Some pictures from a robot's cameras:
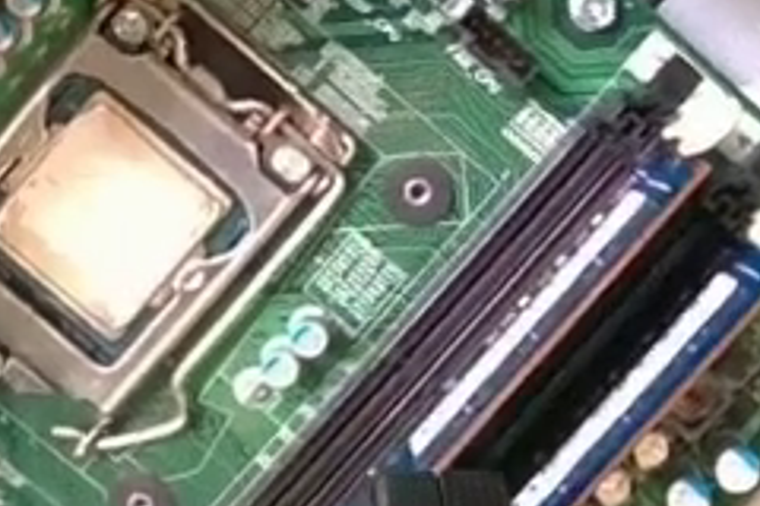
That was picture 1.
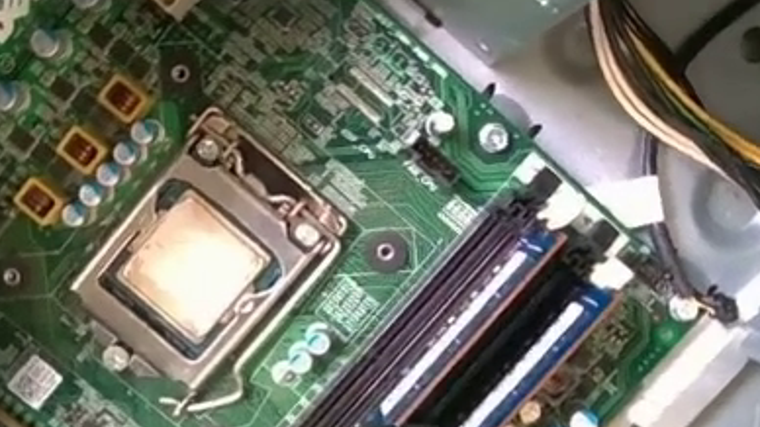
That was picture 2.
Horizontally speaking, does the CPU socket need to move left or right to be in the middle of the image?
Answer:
right
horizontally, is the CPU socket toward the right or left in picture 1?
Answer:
left
